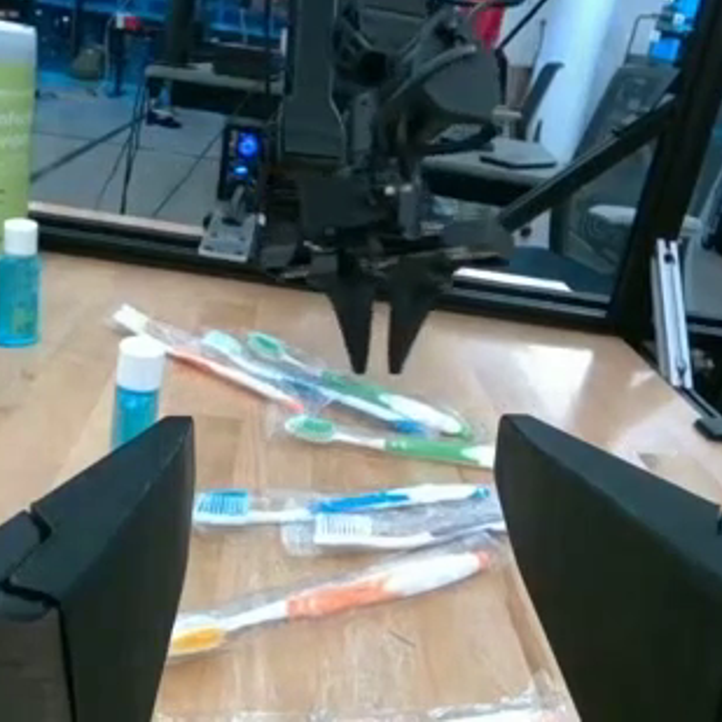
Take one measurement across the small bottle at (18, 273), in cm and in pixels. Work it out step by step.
True size ≈ 9.4 cm
Opposite edges: (16, 347), (21, 219)
Size in the image = sqrt((21 - 16)^2 + (347 - 219)^2) = 128 px
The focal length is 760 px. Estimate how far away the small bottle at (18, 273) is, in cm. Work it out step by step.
Depth = focal length * true size / size in the image = 760 * 9.4 / 128 = 55.8 cm
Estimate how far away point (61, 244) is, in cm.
75.4
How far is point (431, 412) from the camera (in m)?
0.539
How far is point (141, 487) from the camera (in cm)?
8.1
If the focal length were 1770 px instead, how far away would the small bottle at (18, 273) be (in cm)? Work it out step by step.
Depth = focal length * true size / size in the image = 1770 * 9.4 / 128 = 130.0 cm
